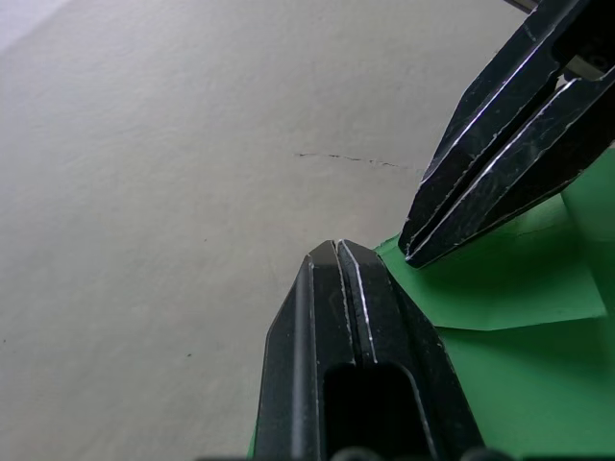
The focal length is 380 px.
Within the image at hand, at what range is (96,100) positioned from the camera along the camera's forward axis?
6.03 inches

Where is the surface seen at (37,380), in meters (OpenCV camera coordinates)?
(-0.068, 0.038, 0.094)

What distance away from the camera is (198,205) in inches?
4.88

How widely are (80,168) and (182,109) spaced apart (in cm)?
4.4

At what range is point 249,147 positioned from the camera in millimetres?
138

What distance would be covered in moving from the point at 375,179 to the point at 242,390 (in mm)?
78

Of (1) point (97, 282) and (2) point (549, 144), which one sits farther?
(1) point (97, 282)

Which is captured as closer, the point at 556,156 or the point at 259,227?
the point at 556,156

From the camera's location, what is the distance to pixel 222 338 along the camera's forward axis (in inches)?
3.94

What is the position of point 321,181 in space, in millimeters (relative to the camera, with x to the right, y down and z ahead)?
(5, -16, 128)

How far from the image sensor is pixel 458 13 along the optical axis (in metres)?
0.190

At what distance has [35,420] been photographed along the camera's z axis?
0.090 m

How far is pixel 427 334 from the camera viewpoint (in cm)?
6.6

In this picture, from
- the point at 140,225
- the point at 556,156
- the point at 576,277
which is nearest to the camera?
the point at 556,156

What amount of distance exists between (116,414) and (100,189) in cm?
7.4

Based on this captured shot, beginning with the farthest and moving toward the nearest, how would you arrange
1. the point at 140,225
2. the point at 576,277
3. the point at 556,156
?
the point at 140,225
the point at 576,277
the point at 556,156

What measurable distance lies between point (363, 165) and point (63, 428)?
11.3 centimetres

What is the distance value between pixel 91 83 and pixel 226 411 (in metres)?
0.146

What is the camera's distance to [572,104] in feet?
0.246

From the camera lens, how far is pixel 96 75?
163 mm

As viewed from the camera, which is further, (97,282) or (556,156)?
(97,282)

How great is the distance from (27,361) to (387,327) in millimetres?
95

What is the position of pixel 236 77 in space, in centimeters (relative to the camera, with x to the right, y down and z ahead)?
(-3.0, -6.5, 16.1)
